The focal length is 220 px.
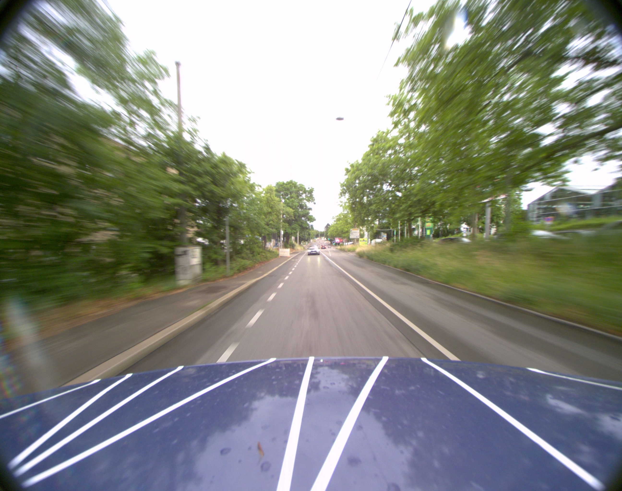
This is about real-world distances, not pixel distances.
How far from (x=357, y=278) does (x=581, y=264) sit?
7.22 meters

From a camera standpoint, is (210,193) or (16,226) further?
(210,193)

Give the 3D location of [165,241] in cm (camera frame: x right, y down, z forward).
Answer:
(-696, -29, 1034)

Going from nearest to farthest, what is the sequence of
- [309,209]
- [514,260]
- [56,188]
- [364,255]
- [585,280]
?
1. [56,188]
2. [585,280]
3. [514,260]
4. [364,255]
5. [309,209]

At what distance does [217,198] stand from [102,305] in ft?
18.5

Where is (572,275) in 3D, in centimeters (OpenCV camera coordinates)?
(734, 79, 617)

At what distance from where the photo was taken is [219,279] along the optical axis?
9.69 m

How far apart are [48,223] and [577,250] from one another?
13.7 meters

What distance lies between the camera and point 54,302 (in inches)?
182

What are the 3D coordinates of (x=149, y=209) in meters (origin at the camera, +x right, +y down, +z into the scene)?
(-4.17, -0.99, 5.60)

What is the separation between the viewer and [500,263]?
8.78 m

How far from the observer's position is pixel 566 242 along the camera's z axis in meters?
8.16

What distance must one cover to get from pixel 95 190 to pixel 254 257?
1300cm

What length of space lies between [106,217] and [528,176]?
22.1 metres

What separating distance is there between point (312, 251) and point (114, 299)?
88.7 feet

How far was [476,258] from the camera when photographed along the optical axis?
10.5 m

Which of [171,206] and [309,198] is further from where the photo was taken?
[309,198]

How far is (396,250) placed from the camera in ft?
59.0

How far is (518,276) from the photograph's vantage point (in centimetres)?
720

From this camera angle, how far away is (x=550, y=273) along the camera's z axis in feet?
22.5

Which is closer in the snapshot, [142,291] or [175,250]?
[142,291]

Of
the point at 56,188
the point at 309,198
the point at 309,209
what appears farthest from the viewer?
the point at 309,209

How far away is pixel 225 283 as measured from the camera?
9585 millimetres
